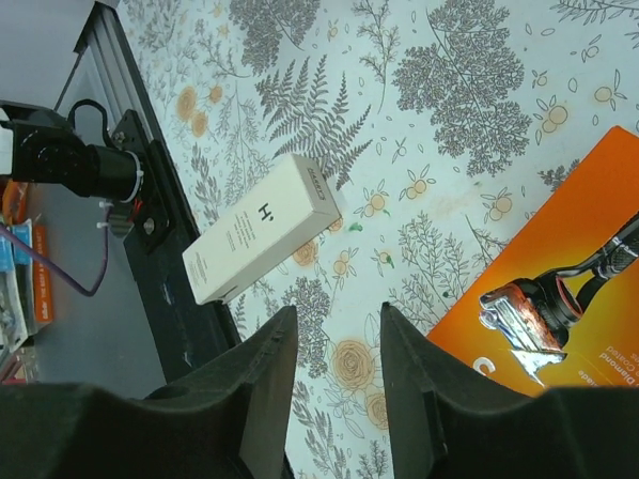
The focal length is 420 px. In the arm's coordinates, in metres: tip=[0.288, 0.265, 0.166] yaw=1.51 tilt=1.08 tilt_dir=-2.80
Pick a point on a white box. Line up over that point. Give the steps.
White box: pixel (289, 207)
Where the gripper would land: (468, 307)
Error right in the picture ≈ -0.137 m
Error up in the picture ≈ 0.075 m
Picture right, in the arm's axes = (cos(yaw), sin(yaw)) = (cos(1.51), sin(1.51)) = (0.061, 0.998)
Picture up, in the arm's axes = (-sin(yaw), cos(yaw)) = (-0.998, 0.061)
Move = error right × picture right + error up × picture up = -0.137 × (0.061, 0.998) + 0.075 × (-0.998, 0.061) = (-0.083, -0.132) m
Goal = tip + move = (0.288, 0.265) + (-0.083, -0.132) = (0.205, 0.133) m
Length of the move = √((-0.083)² + (-0.132)²) = 0.156 m
Already lined up (within 0.02 m)? 0.156 ≥ 0.02, so no
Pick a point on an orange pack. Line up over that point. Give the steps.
Orange pack: pixel (578, 305)
Where the gripper would land: (468, 307)
Error right in the picture ≈ 0.060 m
Error up in the picture ≈ 0.003 m
Picture right, in the arm's axes = (cos(yaw), sin(yaw)) = (cos(1.51), sin(1.51)) = (0.061, 0.998)
Picture up, in the arm's axes = (-sin(yaw), cos(yaw)) = (-0.998, 0.061)
Move = error right × picture right + error up × picture up = 0.060 × (0.061, 0.998) + 0.003 × (-0.998, 0.061) = (0.001, 0.060) m
Goal = tip + move = (0.288, 0.265) + (0.001, 0.060) = (0.289, 0.325) m
Length of the move = √(0.001² + 0.060²) = 0.060 m
Already lined up (within 0.02 m)? 0.060 ≥ 0.02, so no
